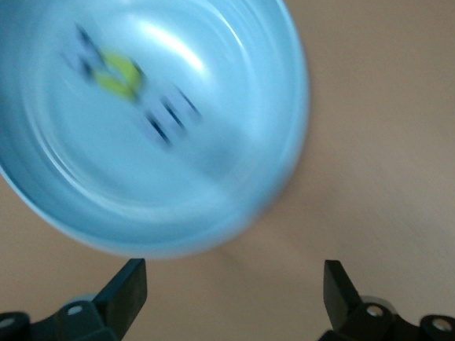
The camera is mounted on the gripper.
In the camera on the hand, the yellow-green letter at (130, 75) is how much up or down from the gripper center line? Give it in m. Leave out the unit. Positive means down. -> -0.114
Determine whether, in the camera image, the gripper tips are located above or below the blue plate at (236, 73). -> below
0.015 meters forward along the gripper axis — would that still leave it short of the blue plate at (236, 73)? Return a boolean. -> true
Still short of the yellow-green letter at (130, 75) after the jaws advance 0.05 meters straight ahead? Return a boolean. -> false
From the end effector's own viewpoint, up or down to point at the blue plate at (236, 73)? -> up
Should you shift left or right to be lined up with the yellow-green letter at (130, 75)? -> left
